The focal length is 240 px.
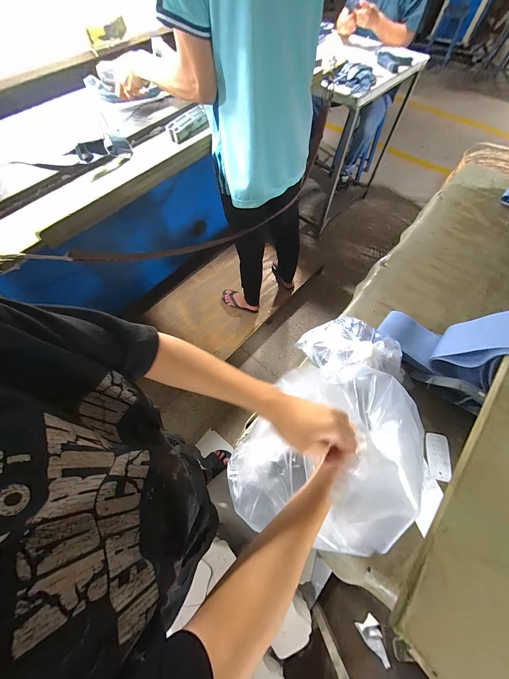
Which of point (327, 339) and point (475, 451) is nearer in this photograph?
point (475, 451)

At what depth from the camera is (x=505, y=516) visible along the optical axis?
0.350 m

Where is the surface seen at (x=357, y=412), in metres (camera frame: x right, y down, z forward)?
(0.185, 0.132, 0.431)

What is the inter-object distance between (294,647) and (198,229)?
1953 millimetres

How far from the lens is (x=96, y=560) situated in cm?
20.3

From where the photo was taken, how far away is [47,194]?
66.7 centimetres

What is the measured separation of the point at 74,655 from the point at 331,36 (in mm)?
2336

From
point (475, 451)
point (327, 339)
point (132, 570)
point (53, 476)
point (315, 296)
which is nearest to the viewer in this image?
point (53, 476)

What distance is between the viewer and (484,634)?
0.979 ft

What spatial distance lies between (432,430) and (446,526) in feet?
1.131

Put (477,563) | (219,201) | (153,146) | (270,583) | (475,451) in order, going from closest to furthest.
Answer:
1. (270,583)
2. (477,563)
3. (475,451)
4. (153,146)
5. (219,201)

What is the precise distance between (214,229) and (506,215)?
138.8 cm

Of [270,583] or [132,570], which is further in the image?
[270,583]

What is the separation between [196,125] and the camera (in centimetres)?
76.5

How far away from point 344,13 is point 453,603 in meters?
2.447

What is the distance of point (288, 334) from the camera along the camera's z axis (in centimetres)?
162.0

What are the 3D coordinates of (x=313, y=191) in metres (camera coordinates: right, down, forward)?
(0.549, -1.381, 2.227)

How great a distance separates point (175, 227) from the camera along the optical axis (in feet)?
4.779

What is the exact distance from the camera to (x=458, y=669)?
28.4cm

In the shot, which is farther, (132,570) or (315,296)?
(315,296)

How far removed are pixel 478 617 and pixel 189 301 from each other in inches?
63.11

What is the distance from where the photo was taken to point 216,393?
1.194 feet

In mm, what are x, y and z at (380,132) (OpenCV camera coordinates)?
(1024, -1677, 1936)
